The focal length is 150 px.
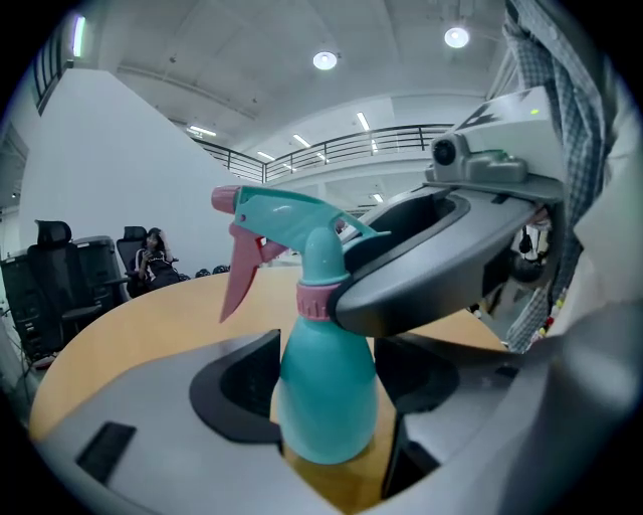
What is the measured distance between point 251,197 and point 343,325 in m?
0.08

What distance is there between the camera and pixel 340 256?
71mm

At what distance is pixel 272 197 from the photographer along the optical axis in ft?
0.26

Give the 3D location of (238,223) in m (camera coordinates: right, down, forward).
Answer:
(-0.052, -0.020, 0.085)

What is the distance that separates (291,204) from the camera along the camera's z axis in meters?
0.08

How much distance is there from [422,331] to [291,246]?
272 millimetres

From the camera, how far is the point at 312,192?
3.98m

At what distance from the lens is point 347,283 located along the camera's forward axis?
2.49 inches

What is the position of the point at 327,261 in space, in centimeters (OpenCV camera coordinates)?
(0.1, 0.2, 6.8)

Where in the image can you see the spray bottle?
(329, 387)

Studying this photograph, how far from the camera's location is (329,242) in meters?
0.07

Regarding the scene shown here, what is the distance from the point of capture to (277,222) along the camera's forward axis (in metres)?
0.08

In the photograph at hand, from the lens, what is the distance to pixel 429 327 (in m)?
0.23
